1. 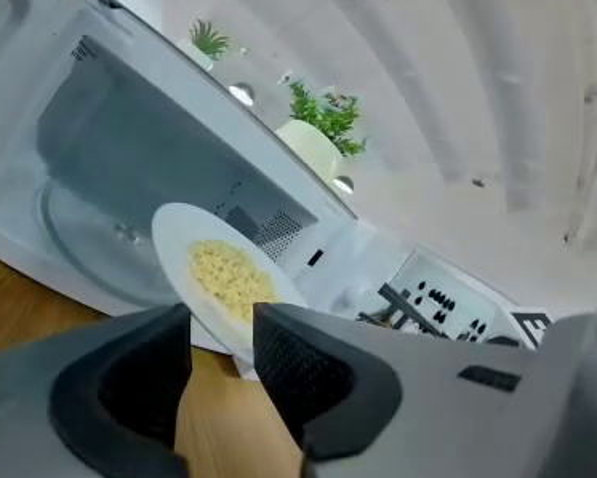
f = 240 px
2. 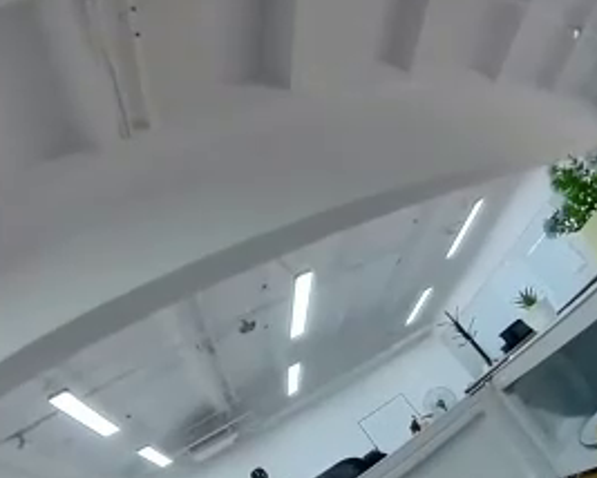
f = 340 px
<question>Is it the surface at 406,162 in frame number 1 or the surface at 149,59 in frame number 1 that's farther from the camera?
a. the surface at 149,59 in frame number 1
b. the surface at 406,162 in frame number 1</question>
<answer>b</answer>
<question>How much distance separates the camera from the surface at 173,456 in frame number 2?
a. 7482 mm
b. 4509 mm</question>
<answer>b</answer>
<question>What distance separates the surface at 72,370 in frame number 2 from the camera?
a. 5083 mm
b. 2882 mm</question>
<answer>b</answer>
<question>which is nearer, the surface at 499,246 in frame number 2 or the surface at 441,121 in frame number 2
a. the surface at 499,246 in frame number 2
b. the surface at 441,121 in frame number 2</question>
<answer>b</answer>
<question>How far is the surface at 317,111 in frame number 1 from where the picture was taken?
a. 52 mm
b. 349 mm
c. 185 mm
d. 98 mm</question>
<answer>b</answer>
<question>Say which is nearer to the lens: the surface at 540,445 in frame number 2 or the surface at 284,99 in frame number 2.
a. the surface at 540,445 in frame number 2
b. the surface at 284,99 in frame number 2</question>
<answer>a</answer>
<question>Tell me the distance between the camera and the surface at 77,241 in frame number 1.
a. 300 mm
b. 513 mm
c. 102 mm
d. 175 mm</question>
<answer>d</answer>
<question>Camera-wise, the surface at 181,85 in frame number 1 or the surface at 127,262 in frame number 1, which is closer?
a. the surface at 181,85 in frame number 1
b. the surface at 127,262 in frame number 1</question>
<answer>a</answer>
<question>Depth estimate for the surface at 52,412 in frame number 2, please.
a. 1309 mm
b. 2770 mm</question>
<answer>b</answer>
